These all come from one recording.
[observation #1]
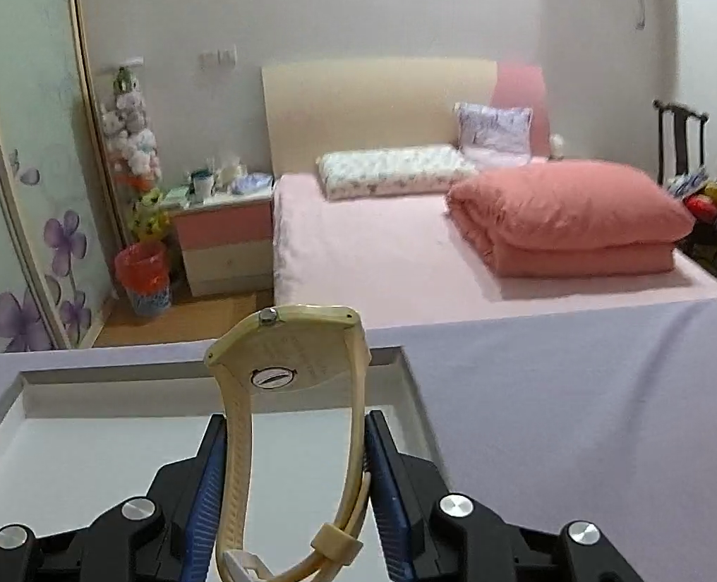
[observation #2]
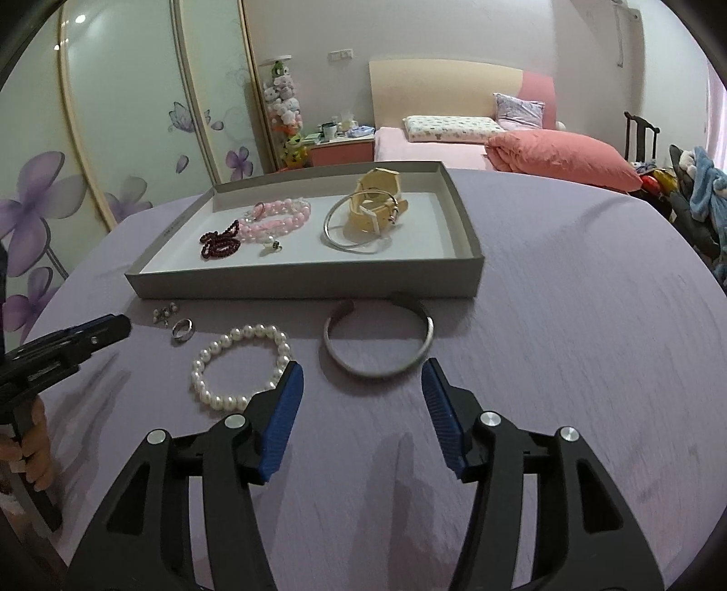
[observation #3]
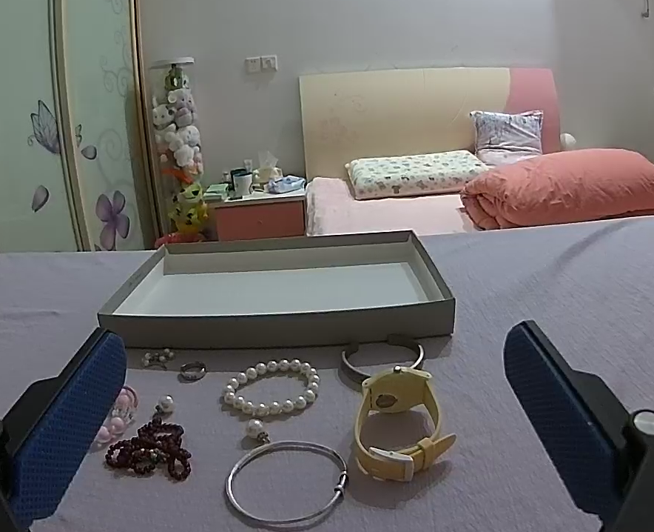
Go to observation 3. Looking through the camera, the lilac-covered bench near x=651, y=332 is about 0.35 m away.
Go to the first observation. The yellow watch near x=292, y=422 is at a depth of 0.30 m.
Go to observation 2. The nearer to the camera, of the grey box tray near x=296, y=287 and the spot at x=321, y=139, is the grey box tray near x=296, y=287.
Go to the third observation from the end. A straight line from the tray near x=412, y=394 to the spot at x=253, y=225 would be 1.72 m long.
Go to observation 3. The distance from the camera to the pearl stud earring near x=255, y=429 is 0.29 m.
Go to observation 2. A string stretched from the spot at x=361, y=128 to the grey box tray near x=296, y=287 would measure 2.00 m.
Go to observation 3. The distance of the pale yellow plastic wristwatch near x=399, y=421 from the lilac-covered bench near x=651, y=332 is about 0.26 m.
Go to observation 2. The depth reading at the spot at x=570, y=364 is 0.14 m.
